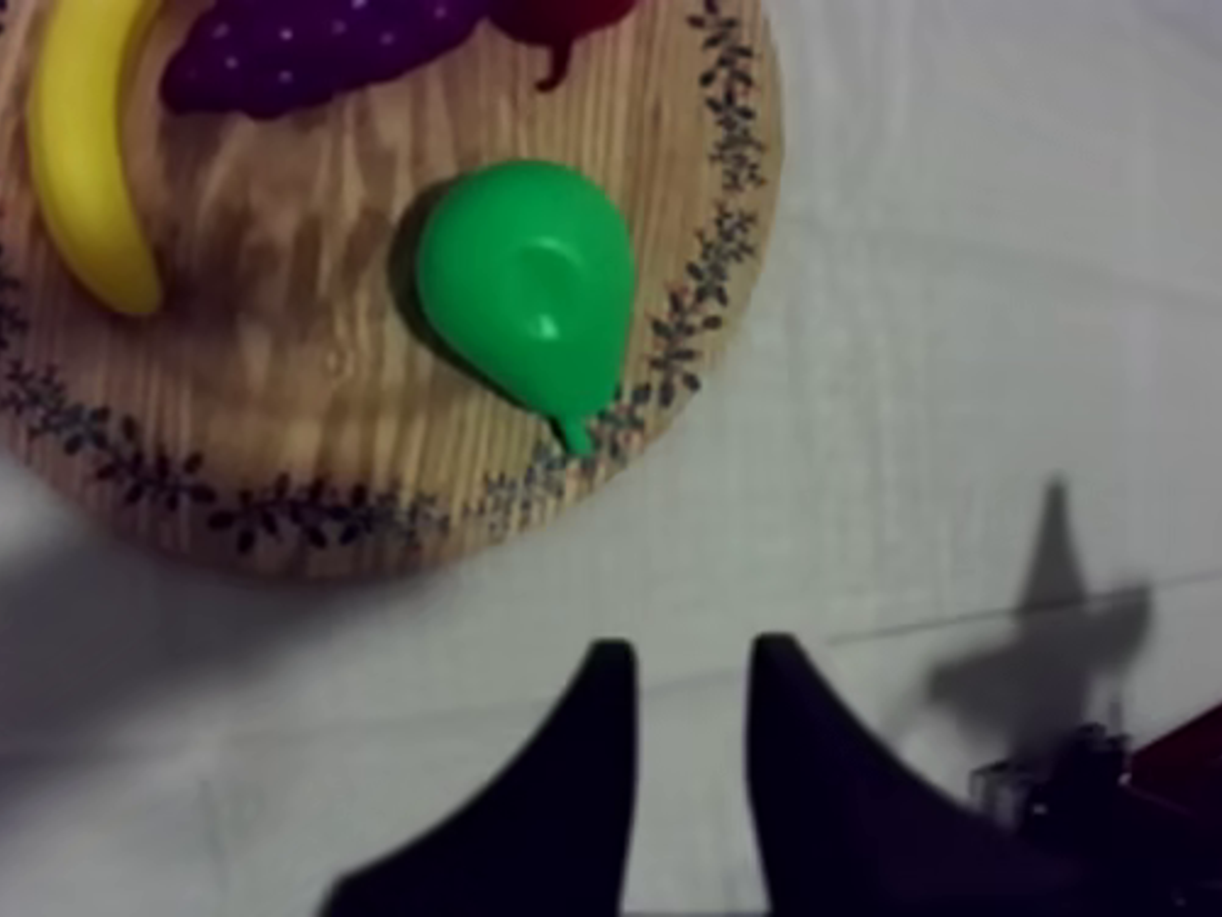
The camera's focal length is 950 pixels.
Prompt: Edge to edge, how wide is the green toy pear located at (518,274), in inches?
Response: about 3.0 inches

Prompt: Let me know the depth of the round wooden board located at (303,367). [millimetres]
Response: about 296 millimetres

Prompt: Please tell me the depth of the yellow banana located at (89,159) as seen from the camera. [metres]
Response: about 0.227 metres

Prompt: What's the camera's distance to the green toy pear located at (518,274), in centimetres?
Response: about 26.7 centimetres

